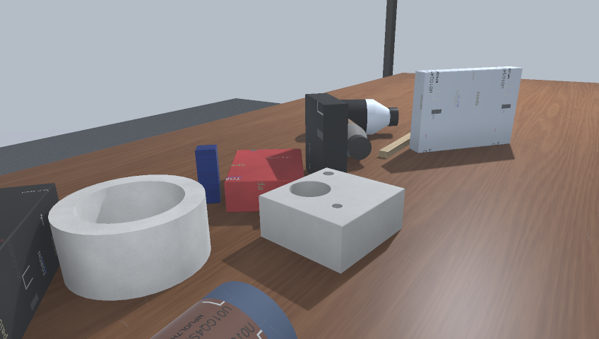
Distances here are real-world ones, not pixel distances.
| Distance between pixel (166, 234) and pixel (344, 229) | 11.8 cm |
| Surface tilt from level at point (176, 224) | 90° |
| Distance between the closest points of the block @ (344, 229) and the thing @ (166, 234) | 4.2 cm |
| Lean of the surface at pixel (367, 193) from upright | 90° |
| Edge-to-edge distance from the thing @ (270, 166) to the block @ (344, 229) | 0.4 cm |
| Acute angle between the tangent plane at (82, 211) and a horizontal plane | 90° |
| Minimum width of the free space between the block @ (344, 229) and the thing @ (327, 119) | 2.9 cm |
